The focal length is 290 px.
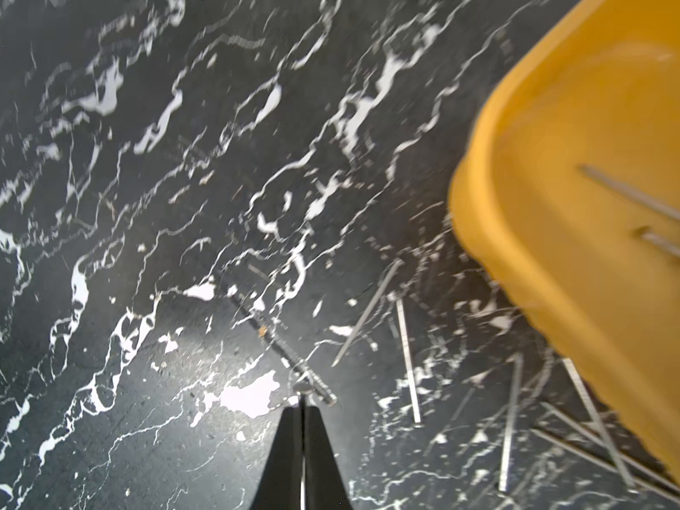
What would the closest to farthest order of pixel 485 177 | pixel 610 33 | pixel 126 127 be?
pixel 485 177 < pixel 610 33 < pixel 126 127

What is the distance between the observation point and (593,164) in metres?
0.184

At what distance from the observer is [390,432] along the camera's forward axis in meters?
0.182

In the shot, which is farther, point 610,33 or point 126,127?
point 126,127

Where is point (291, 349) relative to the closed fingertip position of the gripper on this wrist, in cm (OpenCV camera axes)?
(-2.1, 0.7, 9.2)

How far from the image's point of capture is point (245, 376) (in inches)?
7.29

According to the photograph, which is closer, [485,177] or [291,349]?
[485,177]

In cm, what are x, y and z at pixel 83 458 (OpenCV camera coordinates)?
(-18.8, 13.9, 18.4)

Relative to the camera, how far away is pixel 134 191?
7.63 inches

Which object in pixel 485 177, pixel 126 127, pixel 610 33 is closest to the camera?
pixel 485 177

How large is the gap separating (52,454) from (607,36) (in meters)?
0.434

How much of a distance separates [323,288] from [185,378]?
0.371 feet

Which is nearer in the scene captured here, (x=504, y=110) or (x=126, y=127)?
(x=504, y=110)

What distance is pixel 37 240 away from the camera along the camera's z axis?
193mm

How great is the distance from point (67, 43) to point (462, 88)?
11.66 inches

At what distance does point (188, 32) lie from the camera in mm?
200

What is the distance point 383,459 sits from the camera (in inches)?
7.13

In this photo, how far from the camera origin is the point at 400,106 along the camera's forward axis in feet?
0.634

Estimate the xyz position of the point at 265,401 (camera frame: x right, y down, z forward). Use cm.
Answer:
(-5.0, 9.1, 18.4)

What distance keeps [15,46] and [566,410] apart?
0.463 meters

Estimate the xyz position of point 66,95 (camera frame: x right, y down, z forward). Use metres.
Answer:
(-0.216, -0.117, 0.199)

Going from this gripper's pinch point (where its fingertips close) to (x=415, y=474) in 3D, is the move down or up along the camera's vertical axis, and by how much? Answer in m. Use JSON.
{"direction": "down", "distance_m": 0.073}

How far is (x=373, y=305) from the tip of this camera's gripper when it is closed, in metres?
0.098

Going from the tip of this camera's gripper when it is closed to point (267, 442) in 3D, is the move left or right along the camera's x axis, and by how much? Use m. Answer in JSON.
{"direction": "left", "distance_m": 0.036}

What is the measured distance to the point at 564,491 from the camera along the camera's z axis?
0.179 meters

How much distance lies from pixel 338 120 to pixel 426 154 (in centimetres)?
6.1

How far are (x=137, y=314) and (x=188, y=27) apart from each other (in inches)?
7.92
